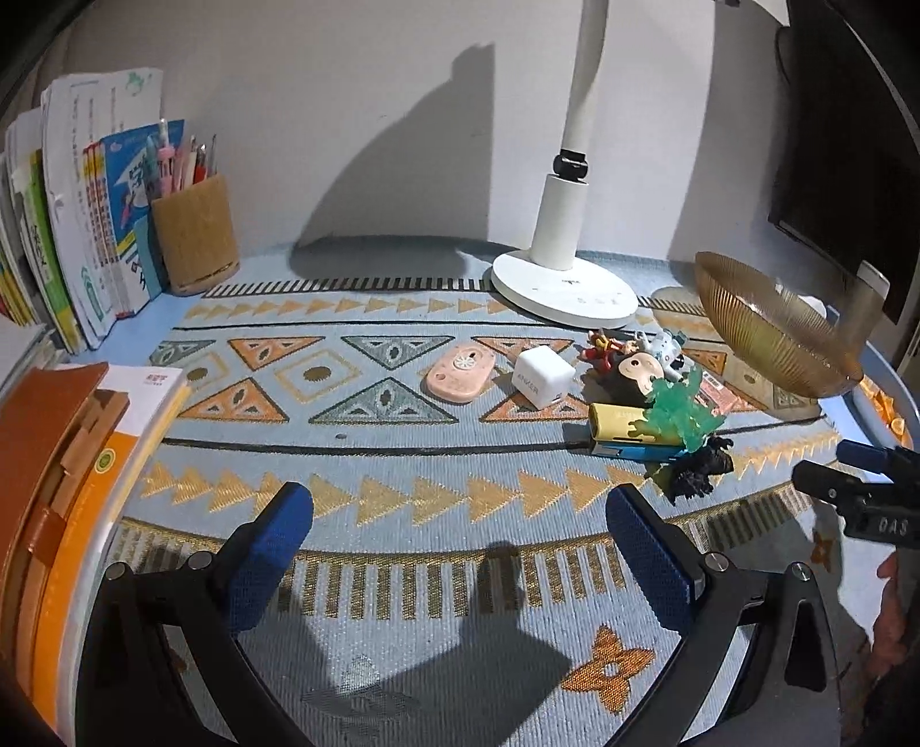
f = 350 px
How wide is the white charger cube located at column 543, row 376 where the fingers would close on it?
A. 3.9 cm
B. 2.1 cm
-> A.
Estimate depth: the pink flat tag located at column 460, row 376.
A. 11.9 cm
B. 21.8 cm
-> B.
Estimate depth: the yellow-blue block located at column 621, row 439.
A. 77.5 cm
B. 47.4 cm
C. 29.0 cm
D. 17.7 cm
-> D.
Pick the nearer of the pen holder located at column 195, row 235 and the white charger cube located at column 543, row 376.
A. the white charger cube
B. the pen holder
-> A.
